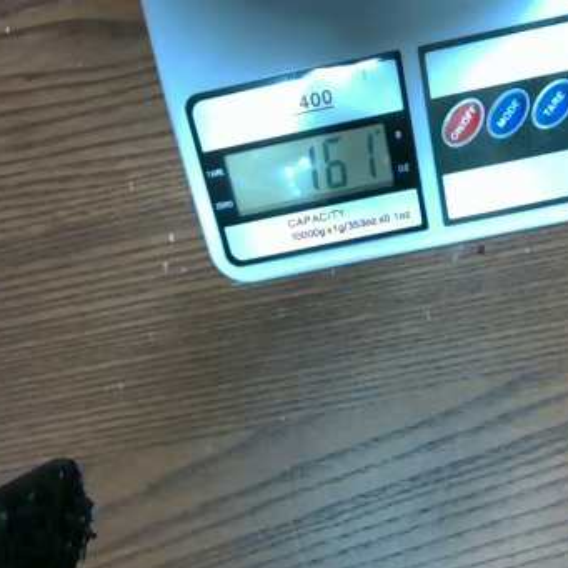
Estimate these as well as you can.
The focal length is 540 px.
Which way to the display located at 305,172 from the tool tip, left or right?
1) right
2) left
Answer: 2)
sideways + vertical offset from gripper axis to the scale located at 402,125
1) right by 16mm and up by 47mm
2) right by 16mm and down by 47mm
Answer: 1)
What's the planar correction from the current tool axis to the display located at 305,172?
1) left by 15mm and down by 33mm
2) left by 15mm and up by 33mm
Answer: 2)
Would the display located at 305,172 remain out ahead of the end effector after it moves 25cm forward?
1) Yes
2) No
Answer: 2)
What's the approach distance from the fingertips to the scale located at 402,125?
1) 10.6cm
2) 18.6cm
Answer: 1)
